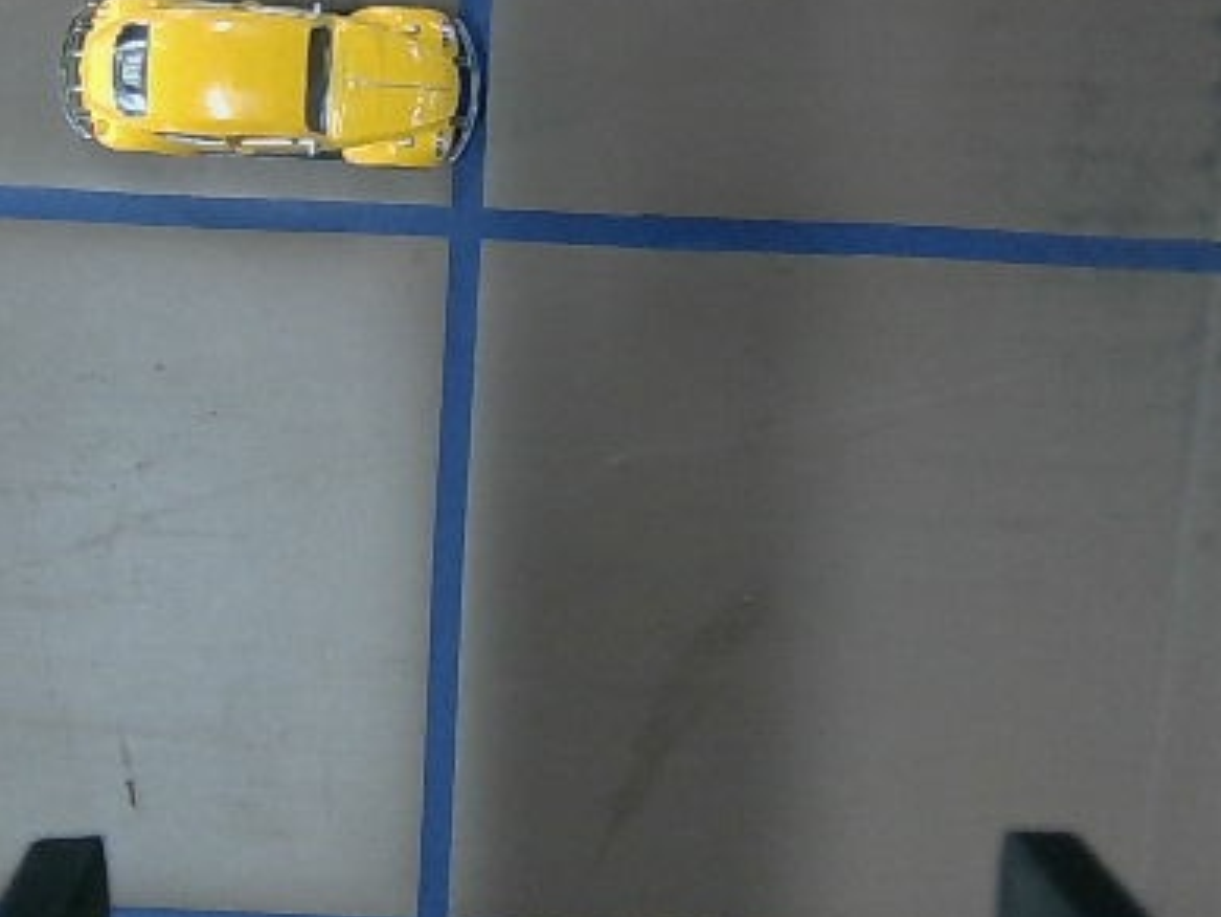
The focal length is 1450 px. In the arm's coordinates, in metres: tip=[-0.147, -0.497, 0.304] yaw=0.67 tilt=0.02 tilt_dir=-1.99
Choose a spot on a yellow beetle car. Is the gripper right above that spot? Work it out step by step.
Yellow beetle car: pixel (167, 73)
Where the gripper would land: (503, 407)
Offset right in the picture ~ -0.097 m
Offset up in the picture ~ 0.105 m
Picture right, in the arm's axes = (cos(yaw), sin(yaw)) = (cos(0.67), sin(0.67)) = (0.784, 0.621)
Picture up, in the arm's axes = (-sin(yaw), cos(yaw)) = (-0.621, 0.784)
Move = offset right * picture right + offset up * picture up = -0.097 * (0.784, 0.621) + 0.105 * (-0.621, 0.784) = (-0.141, 0.022) m
New position = tip + move = (-0.147, -0.497) + (-0.141, 0.022) = (-0.288, -0.475) m
Distance to move = sqrt((-0.141)**2 + 0.022**2) = 0.143 m
Lined up (within 0.02 m)? 0.143 >= 0.02, so no
